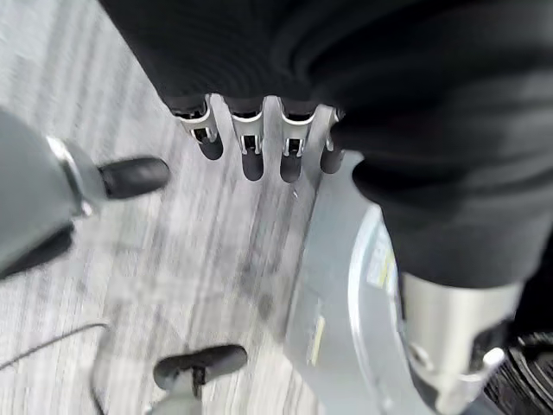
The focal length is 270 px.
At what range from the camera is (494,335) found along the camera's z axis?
72mm

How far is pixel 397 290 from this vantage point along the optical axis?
37.2 cm

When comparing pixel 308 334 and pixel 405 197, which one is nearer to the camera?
pixel 405 197

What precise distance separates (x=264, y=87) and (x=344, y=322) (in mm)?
429

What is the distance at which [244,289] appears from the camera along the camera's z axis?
0.56m

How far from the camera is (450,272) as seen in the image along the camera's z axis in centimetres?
6.6

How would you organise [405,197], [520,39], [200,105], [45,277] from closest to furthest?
1. [520,39]
2. [405,197]
3. [200,105]
4. [45,277]

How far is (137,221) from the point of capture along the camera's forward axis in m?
0.48

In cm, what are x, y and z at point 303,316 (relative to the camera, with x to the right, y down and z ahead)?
(4.4, 19.5, 55.6)

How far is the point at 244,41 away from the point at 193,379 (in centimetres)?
58.1

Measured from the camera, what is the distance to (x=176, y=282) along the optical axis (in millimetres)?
519

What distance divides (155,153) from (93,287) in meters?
0.26

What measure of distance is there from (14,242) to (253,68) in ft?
0.59

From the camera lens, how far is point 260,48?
0.06 meters

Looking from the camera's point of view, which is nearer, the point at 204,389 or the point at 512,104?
the point at 512,104

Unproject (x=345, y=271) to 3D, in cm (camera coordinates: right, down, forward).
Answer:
(10.8, 8.3, 46.0)

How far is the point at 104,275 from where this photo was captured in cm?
47.7

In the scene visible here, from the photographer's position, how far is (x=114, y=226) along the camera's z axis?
0.47 metres

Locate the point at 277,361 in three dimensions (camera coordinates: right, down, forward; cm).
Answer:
(-1.0, 31.5, 61.0)

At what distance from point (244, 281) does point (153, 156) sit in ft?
0.97

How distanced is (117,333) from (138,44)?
21.94 inches

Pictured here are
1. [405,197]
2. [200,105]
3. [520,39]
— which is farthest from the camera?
[200,105]
